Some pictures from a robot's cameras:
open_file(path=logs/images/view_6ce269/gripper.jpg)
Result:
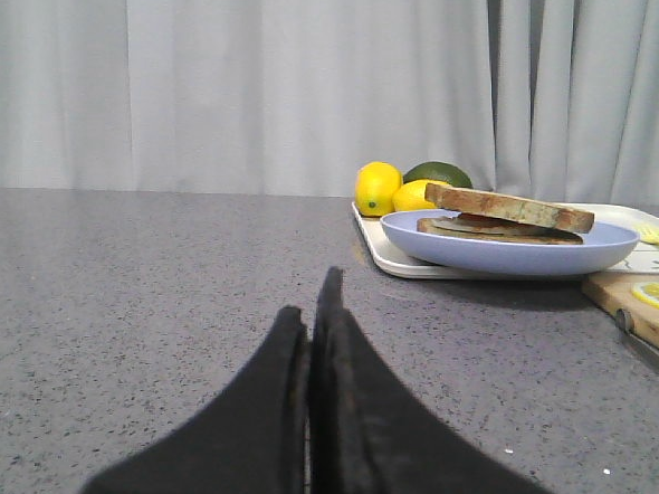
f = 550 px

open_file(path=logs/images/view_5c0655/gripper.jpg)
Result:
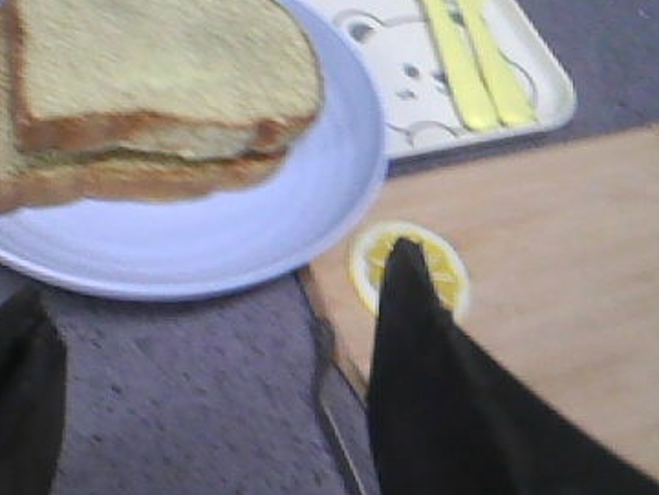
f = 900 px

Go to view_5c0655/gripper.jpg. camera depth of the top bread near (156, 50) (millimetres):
373
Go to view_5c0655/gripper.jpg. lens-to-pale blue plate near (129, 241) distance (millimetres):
372
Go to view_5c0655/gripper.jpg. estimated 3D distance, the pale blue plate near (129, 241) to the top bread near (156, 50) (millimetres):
82
